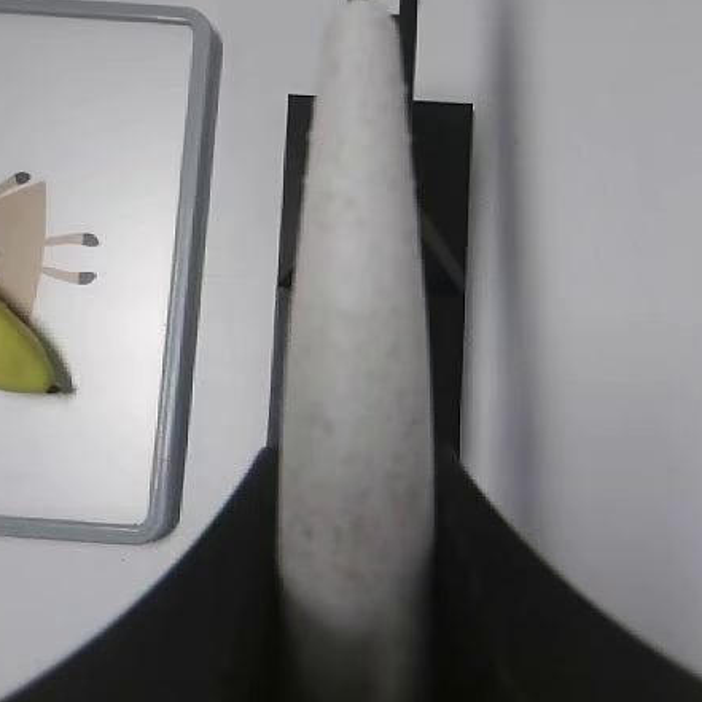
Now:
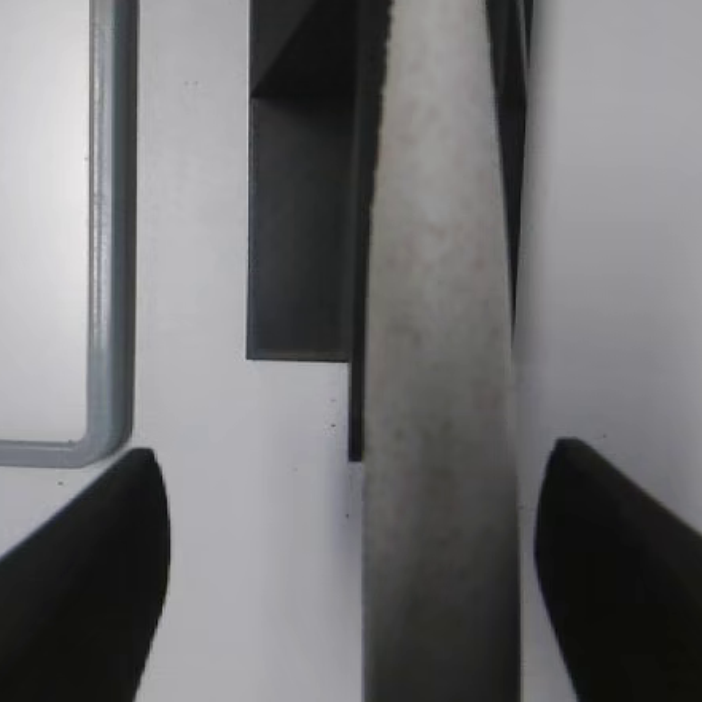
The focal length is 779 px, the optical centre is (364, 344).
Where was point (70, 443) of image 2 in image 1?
[135, 525]
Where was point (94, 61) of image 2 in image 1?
[176, 262]
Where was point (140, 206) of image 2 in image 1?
[198, 357]
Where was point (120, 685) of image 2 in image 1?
on the gripper
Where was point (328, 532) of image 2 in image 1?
hidden
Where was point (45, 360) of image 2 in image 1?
[122, 463]
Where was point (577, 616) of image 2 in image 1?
on the gripper
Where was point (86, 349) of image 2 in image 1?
[152, 456]
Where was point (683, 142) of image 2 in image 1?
[576, 321]
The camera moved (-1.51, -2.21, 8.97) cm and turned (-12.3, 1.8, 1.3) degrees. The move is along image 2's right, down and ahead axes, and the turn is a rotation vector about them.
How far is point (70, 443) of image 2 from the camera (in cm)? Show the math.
In image 1: (135, 525)
Lens distortion: small
Without the rotation = (135, 525) rotated by (12.3, -1.8, -1.3) degrees = (117, 361)
Parallax in y = 361 - 443 = -82 px
Pixels from centre = 361 - 344 = 17 px
Depth = (focal length * move down - pixels from centre * move ahead) / parallax = (779 * (-2.21) - 17 * 8.97) / (-82) = (-1721.59 - 152.49) / (-82) = -1874.08 / (-82) = 22.9 cm
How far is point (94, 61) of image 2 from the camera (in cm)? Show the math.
In image 1: (176, 262)
Lens distortion: small
Without the rotation = (176, 262) rotated by (12.3, -1.8, -1.3) degrees = (136, 90)
Parallax in x = 136 - 94 = 42 px
Pixels from centre = 136 - 364 = -228 px
Depth = (focal length * move right - pixels from centre * move ahead) / parallax = (779 * (-1.51) - (-228) * 8.97) / 42 = (-1176.29 - (-2045.16)) / 42 = 868.87 / 42 = 20.7 cm
